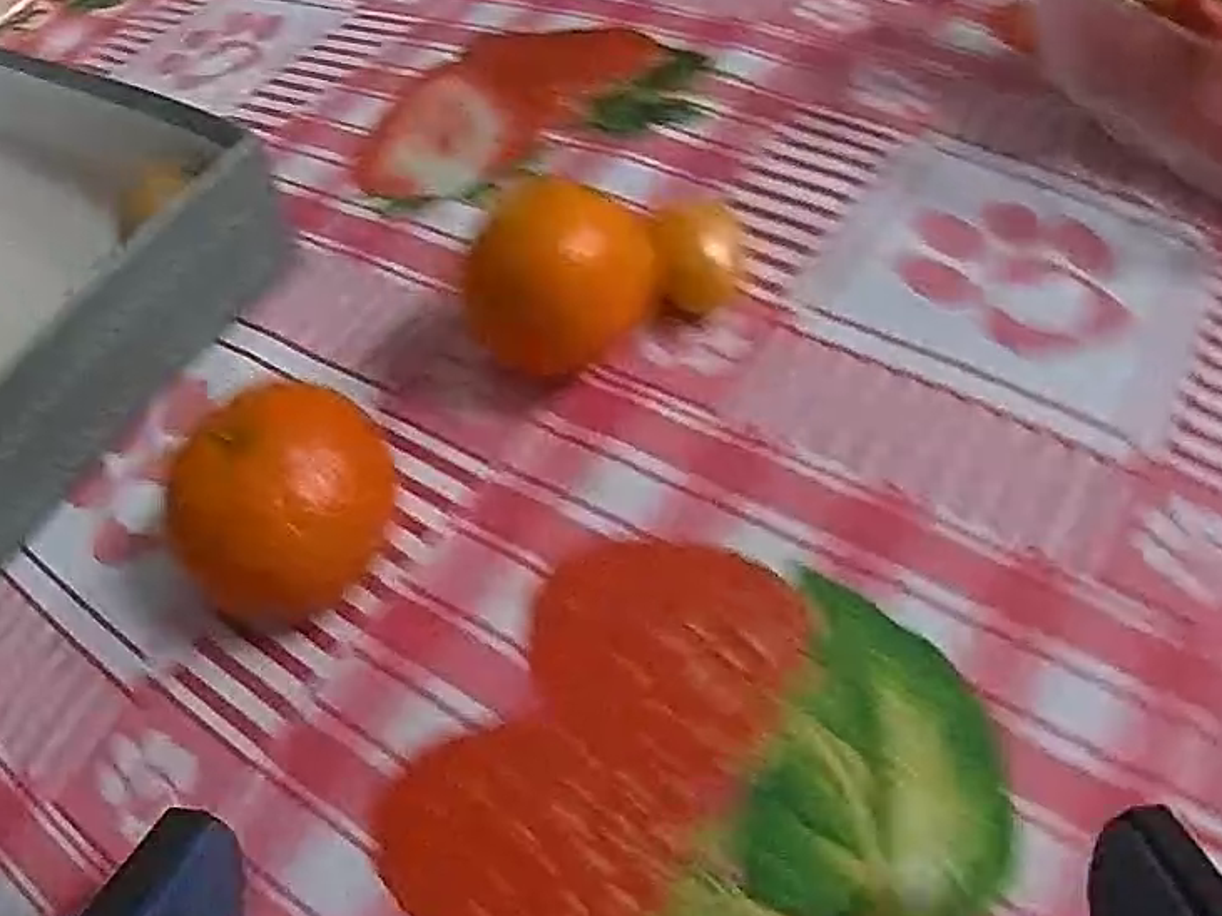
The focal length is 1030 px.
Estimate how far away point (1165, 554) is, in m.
0.154
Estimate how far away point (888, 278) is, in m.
0.193
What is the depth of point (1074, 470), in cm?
16.5
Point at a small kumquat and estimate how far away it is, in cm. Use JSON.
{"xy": [697, 256], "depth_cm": 18.1}
